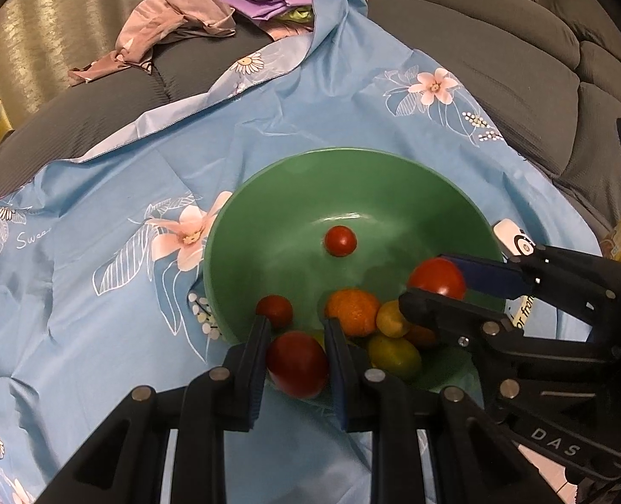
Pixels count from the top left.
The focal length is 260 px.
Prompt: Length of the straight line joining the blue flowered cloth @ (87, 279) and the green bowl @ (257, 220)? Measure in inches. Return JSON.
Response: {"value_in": 7.8}

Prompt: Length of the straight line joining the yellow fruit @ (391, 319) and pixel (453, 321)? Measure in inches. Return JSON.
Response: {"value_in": 2.7}

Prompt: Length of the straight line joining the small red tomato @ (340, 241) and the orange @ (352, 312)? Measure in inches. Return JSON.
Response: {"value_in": 3.1}

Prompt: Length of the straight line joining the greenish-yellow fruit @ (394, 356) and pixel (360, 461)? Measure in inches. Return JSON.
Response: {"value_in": 2.9}

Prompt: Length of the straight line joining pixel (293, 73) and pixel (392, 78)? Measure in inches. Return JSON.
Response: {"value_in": 8.9}

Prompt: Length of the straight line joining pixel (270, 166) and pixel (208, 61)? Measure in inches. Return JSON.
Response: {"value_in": 16.5}

